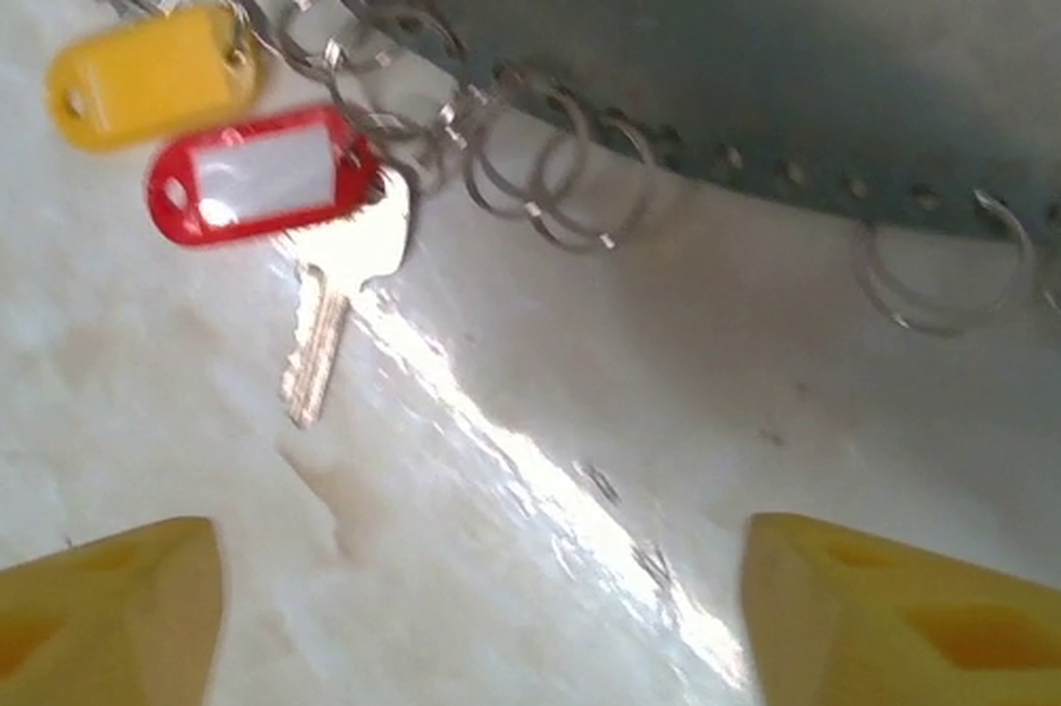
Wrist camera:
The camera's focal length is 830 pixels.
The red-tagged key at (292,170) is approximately 21mm in width.
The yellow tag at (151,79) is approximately 21mm in width.
